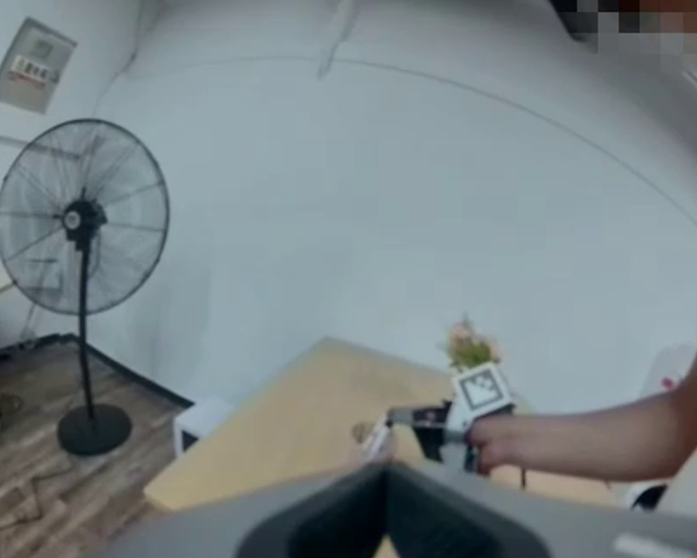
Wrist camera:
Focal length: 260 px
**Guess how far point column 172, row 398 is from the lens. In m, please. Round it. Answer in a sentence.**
I'd say 1.4 m.

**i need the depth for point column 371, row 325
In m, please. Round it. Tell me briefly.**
Maybe 1.2 m.

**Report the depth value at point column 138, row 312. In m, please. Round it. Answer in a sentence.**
The camera is 1.5 m from point column 138, row 312.

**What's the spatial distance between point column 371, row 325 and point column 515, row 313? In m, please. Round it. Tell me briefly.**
About 0.7 m apart.

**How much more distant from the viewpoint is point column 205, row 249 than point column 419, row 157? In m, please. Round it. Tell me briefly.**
0.2 m, approximately.

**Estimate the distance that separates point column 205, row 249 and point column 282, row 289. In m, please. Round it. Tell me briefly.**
Around 0.5 m.

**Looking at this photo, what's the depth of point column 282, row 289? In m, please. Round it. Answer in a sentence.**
It's 1.3 m away.

